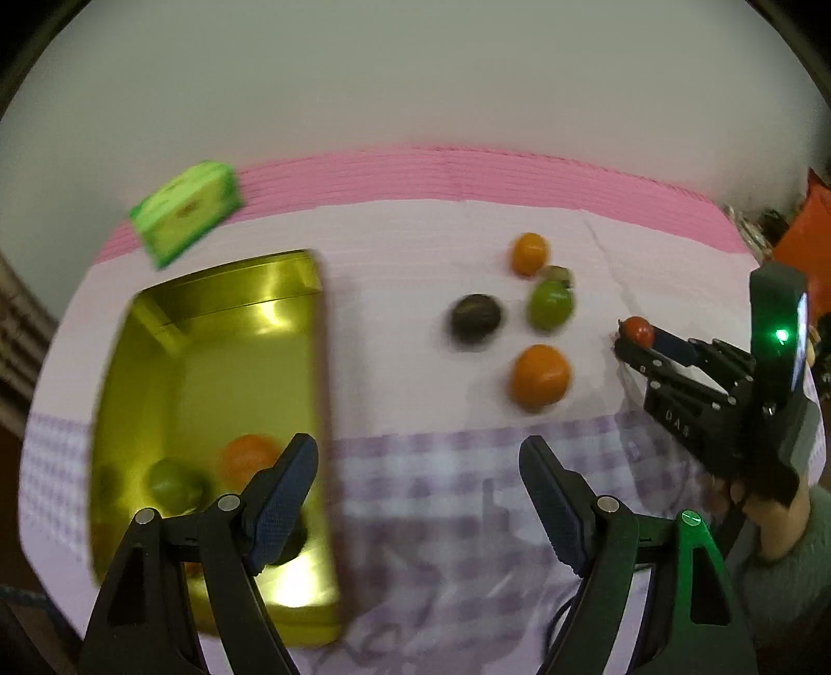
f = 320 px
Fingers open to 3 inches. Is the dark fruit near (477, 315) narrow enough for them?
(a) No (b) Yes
b
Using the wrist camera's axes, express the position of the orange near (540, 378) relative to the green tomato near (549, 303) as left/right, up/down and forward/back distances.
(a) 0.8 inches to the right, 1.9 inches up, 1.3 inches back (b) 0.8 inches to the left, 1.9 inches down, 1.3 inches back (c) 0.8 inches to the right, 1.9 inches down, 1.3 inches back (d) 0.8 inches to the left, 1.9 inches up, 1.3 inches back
b
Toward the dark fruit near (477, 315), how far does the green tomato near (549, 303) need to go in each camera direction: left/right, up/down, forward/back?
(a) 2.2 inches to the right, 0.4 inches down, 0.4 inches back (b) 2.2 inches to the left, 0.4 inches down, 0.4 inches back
b
